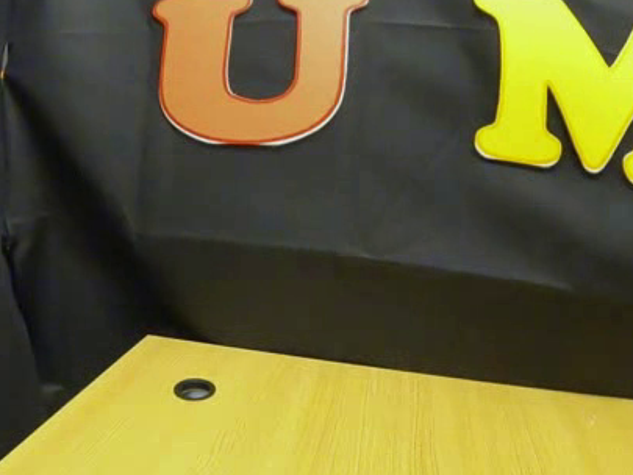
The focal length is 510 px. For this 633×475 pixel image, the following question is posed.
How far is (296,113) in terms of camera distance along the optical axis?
25.70 inches

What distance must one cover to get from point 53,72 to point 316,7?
390 millimetres

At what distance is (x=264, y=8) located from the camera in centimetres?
64.4

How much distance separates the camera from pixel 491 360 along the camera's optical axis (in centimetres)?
60.4

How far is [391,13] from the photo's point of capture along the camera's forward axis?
2.037ft

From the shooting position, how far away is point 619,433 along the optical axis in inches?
19.03

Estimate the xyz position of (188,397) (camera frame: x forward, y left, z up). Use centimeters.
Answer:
(50.9, 14.2, -20.0)

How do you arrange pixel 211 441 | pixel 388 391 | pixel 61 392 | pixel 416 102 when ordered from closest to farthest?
1. pixel 211 441
2. pixel 388 391
3. pixel 416 102
4. pixel 61 392

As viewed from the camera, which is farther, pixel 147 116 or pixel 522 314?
pixel 147 116

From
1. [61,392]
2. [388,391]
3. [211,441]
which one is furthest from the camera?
[61,392]

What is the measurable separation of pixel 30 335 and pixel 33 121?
398mm

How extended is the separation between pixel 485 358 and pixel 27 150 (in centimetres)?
74.2

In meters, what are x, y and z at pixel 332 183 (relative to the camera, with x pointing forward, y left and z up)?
(0.637, -0.021, 0.080)

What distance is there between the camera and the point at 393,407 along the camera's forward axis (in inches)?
20.64

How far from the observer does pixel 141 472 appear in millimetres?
369

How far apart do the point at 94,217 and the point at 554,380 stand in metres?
0.700

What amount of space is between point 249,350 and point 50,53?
0.590m

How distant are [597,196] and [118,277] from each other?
0.682 meters

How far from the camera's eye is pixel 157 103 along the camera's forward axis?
0.676 metres

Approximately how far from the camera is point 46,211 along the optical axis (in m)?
0.678

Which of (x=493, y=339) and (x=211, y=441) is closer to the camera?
(x=211, y=441)

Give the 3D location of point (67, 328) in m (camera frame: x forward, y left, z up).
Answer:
(0.707, 0.396, -0.152)

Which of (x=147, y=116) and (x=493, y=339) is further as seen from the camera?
(x=147, y=116)
